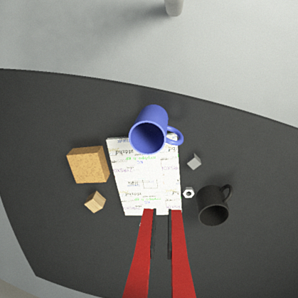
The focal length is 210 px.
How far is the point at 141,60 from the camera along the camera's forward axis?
1121 mm

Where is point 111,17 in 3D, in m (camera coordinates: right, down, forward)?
(-0.236, -0.763, 1.022)

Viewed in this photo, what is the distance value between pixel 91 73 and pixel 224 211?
1.09 meters

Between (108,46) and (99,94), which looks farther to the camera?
(108,46)

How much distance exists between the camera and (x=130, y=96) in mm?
441

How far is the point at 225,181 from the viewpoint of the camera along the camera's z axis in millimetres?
509

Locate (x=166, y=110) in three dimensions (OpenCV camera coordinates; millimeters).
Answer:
(37, -84, 446)

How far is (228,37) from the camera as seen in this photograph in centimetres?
99.5

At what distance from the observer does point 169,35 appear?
3.405 feet

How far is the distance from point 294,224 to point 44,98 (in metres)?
0.88

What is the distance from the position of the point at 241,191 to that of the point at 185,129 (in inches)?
9.44

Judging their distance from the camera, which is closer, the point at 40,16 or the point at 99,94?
the point at 99,94

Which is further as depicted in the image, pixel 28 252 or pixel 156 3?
pixel 156 3

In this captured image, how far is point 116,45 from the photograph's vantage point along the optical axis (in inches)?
43.20

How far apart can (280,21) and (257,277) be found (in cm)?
141.5

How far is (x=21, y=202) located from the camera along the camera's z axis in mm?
650

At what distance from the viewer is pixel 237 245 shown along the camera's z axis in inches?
24.60
